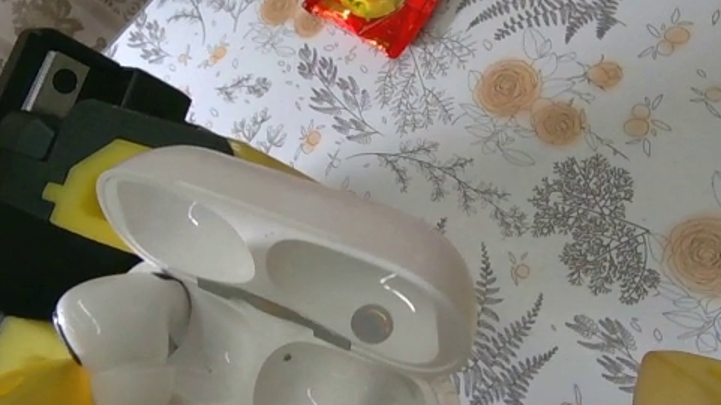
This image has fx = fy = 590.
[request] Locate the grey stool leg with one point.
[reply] The camera can't see the grey stool leg from here.
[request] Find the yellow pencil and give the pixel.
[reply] No yellow pencil in view, so I can't say.
